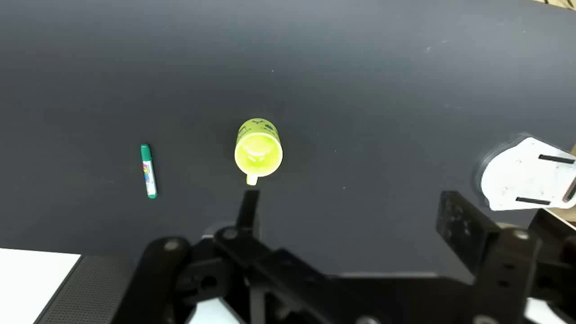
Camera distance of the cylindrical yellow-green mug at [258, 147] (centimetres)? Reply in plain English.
The cylindrical yellow-green mug at [258, 147] has a depth from the camera of 63.9 centimetres.
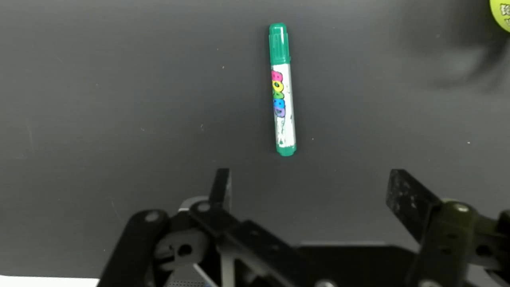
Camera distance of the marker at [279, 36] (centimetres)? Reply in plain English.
The marker at [279, 36] has a depth from the camera of 25.1 centimetres.
